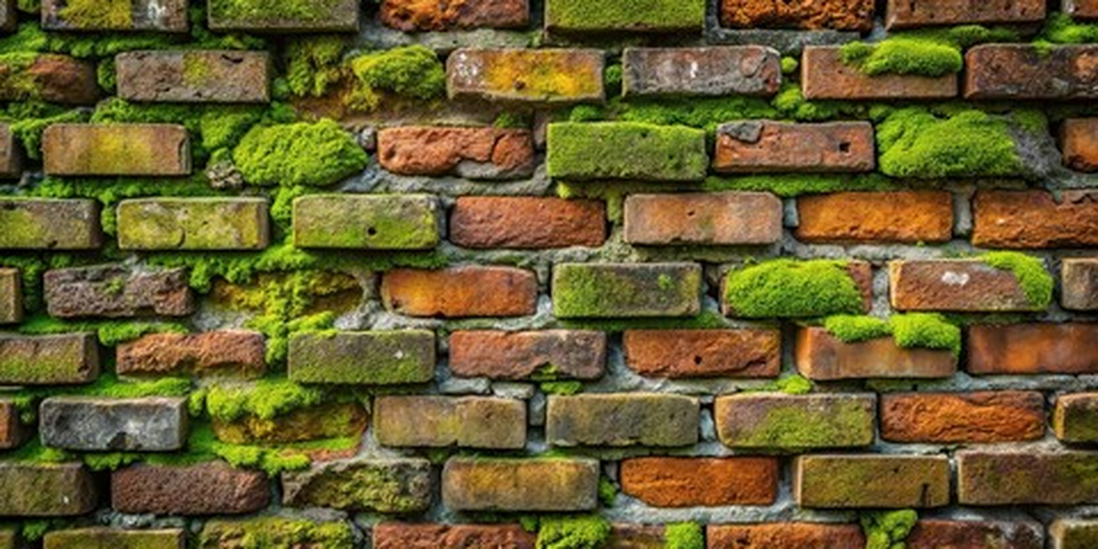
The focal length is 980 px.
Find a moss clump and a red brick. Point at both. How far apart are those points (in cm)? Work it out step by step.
Moss clump: pixel (792, 289), depth ~ 133.5 cm
Red brick: pixel (703, 218), depth ~ 133.7 cm
Difference in the image plane ~ 15.5 cm
Depth difference = 133.7 - 133.5 = 0.2 cm
Straight-line distance = sqrt(difference in the image plane**2 + depth difference**2) = sqrt(15.5**2 + 0.2**2) = 15.5 cm
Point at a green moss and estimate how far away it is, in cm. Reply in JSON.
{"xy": [1025, 275], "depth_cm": 133.2}
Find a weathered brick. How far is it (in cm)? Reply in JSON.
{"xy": [701, 481], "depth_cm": 136.7}
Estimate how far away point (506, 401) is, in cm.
135.2
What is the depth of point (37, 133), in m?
1.349
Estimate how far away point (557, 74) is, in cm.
132.9
